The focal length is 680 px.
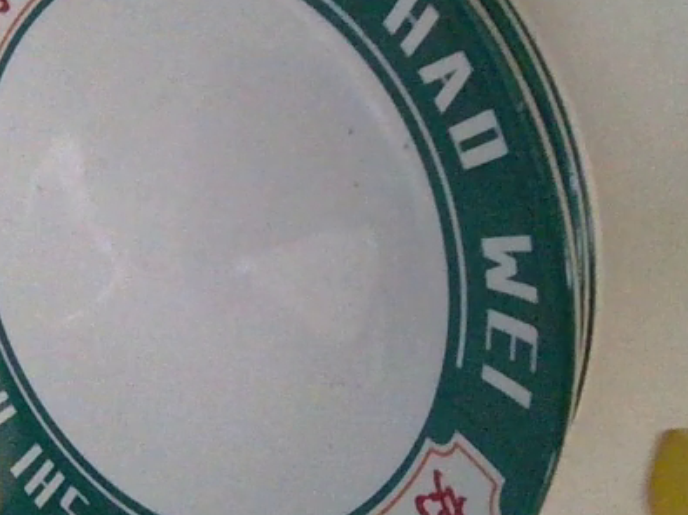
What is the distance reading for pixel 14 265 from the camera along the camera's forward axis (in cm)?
17.5

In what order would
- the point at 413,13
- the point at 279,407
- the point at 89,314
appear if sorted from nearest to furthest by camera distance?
the point at 413,13
the point at 279,407
the point at 89,314

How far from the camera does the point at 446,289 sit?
0.12 m

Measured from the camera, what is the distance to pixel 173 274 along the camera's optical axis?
0.498ft

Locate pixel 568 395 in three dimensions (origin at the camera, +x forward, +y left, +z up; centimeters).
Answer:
(10.5, -3.4, -2.1)

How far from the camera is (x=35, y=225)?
16.9 centimetres

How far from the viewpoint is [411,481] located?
0.13 metres

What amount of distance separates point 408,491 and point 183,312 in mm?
62

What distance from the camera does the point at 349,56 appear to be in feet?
0.38

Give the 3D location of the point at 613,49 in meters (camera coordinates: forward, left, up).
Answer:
(0.129, -0.051, 0.039)

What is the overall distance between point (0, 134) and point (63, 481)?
9.2 cm

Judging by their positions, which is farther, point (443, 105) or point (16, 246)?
point (16, 246)

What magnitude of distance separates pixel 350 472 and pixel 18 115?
0.378 feet

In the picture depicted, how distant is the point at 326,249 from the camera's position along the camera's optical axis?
13.1 centimetres

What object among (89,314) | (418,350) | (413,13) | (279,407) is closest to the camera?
(413,13)

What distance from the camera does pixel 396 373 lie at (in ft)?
0.42

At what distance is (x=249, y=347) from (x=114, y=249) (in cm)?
4.2

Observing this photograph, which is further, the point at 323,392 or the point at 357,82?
the point at 323,392

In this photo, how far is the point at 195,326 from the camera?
0.15 metres

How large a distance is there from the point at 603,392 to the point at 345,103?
0.08 m

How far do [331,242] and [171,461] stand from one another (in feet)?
0.24

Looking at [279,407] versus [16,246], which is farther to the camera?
[16,246]

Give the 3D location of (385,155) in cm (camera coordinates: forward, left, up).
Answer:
(11.9, -0.7, 1.8)
